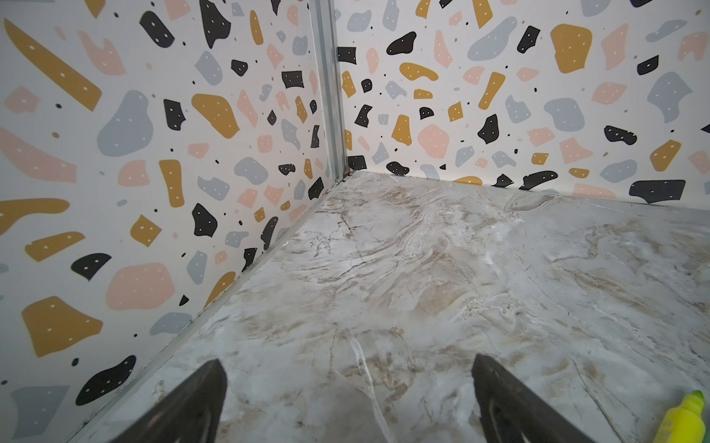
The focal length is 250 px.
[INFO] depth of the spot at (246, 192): 14.5 inches
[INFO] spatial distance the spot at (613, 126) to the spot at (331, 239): 17.2 inches
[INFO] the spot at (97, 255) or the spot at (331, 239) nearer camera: the spot at (97, 255)
